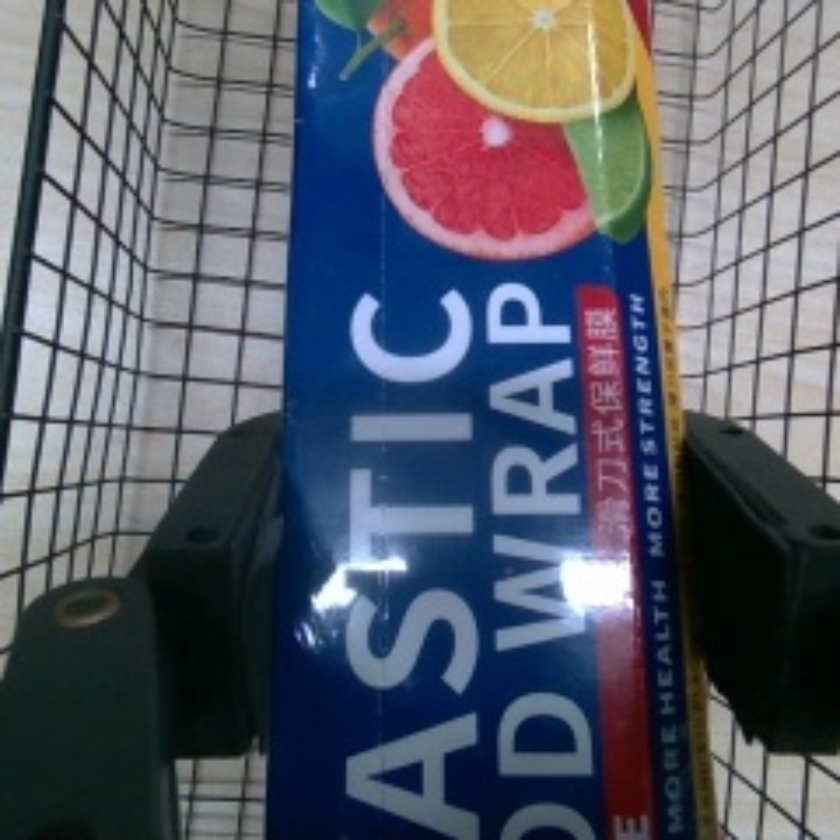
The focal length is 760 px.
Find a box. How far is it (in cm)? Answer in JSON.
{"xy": [491, 691], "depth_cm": 7.0}
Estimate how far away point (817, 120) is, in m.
0.218
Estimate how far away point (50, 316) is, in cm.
19.1
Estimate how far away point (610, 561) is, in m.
0.074
